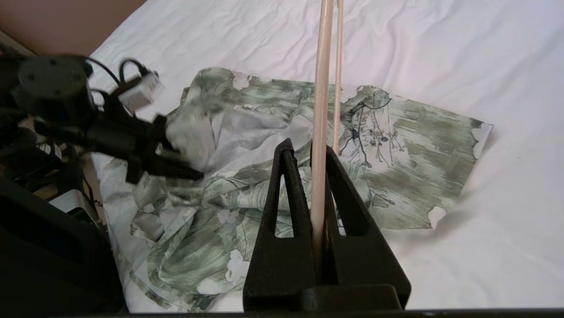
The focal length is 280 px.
the spot at pixel 35,150 camera depth: 61.4 cm
the shirt at 396,146 camera depth: 33.2 cm
the spot at pixel 365,83 camera depth: 39.6 cm
the spot at pixel 72,187 camera depth: 59.5 cm
the spot at pixel 424,254 camera depth: 28.5 cm
the spot at pixel 235,80 camera depth: 49.4 cm
the spot at pixel 513,48 vs the spot at pixel 214,39 farther: the spot at pixel 214,39
